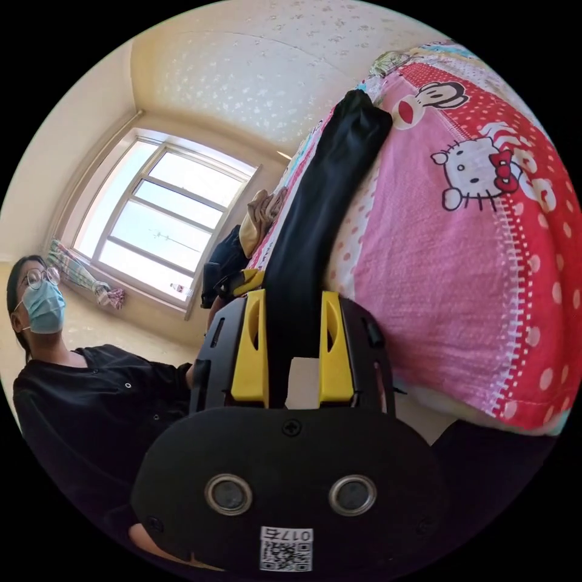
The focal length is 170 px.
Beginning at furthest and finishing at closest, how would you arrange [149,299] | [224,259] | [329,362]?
[149,299], [224,259], [329,362]

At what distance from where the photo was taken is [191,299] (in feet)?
4.75

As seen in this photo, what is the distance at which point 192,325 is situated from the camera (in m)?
1.48

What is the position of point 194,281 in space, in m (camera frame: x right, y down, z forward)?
(-0.928, -0.149, 1.523)

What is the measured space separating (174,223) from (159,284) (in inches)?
26.00

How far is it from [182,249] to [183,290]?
0.44 meters

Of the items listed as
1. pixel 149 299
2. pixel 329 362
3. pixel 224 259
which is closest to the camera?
pixel 329 362

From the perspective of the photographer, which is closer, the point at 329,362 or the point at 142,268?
the point at 329,362

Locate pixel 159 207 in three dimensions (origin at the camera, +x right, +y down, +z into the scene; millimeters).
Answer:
(-1407, -966, 1380)

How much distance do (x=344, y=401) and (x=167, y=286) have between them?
6.211 ft

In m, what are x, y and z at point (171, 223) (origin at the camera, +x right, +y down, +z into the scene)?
(-1.256, -0.783, 1.468)

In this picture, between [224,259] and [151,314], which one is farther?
[151,314]

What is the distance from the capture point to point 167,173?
1.36 meters

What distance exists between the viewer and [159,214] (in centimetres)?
140.2

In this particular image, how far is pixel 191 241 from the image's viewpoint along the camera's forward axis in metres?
1.57

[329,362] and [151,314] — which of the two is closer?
[329,362]

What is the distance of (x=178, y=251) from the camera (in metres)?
1.52

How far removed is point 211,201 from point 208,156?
23.83 inches

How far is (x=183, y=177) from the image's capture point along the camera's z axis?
4.776ft

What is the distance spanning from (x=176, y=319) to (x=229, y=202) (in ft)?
4.51

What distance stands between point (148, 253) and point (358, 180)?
199.0 centimetres

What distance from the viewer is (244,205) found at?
154.3 centimetres

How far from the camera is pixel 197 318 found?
1.50m
